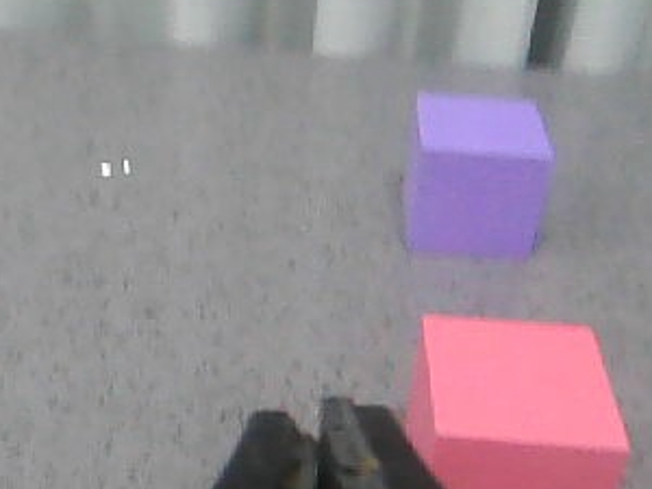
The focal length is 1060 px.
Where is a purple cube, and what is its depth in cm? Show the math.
Location: (479, 174)
Edge pixels: (473, 255), (484, 97)
Span in the image = sqrt((484 - 473)**2 + (255 - 97)**2) = 158 px
Physical span ~ 7.7 cm
Depth = focal length * physical span / span in the image = 1060 * 7.7 / 158 = 51.7 cm
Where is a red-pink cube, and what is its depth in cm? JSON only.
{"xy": [513, 424], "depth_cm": 32.5}
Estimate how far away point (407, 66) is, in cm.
70.1
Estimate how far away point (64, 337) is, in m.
0.439
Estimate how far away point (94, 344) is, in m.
0.438
